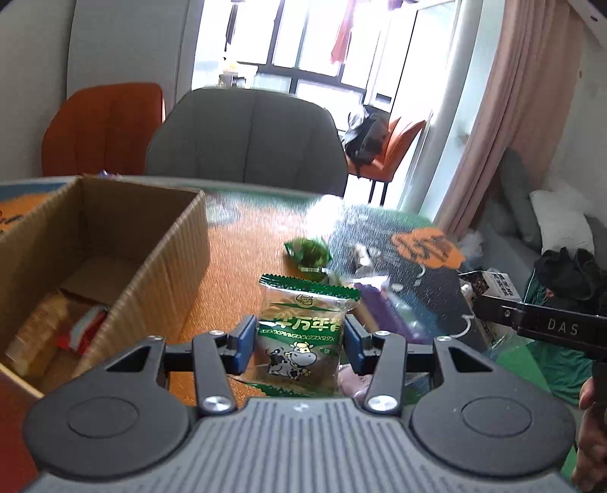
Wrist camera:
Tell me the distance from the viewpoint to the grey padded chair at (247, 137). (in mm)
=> 635 millimeters
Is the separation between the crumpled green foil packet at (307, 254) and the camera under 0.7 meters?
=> Yes
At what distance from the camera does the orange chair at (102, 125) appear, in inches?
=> 25.2 inches
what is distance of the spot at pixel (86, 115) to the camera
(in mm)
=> 610 millimeters
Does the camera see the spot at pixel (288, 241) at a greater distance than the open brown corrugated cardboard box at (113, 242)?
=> Yes
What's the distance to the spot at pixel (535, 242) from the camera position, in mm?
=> 1374 millimeters
